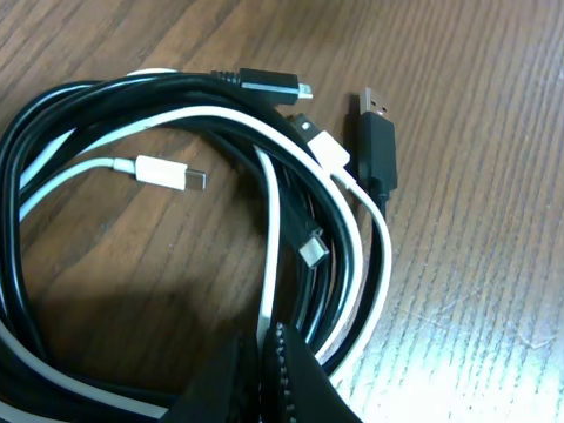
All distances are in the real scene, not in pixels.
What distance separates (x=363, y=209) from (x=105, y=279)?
93mm

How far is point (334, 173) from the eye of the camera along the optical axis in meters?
0.13

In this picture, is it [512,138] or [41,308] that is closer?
[41,308]

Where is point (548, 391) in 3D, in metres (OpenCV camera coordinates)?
(0.092, 0.062, 0.136)

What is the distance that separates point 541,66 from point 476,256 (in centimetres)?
9.7

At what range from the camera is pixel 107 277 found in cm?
12.2

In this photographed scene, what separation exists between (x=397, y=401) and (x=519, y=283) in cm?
6.4

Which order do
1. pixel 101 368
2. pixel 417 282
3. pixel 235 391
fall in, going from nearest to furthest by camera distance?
pixel 235 391, pixel 101 368, pixel 417 282

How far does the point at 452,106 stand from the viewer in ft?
0.53

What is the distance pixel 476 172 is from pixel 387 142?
0.04m

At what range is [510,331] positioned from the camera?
0.14 metres

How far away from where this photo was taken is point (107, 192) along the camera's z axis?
13.0cm

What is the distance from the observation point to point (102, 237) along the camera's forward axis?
12.5 centimetres

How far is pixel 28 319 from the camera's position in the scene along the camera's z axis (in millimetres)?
104

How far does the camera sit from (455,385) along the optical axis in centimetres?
13.1

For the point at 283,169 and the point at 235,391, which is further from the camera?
the point at 283,169

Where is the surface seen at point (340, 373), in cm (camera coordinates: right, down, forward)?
(1.7, 4.8, 11.5)
